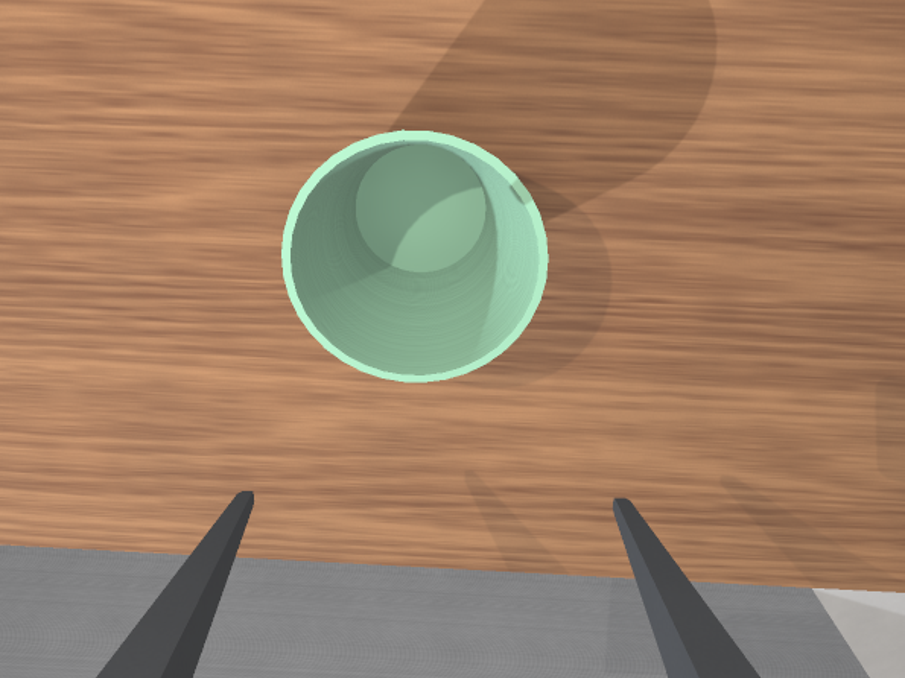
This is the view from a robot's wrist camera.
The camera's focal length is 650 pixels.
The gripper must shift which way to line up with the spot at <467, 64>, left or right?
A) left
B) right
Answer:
B
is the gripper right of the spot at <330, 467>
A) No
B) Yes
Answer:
B
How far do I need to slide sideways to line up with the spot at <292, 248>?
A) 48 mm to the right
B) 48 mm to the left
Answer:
B
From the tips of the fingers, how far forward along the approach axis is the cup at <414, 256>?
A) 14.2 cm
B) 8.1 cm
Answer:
A
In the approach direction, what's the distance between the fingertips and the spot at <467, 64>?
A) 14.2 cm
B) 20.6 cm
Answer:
A
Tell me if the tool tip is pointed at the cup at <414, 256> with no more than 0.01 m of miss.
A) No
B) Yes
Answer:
A
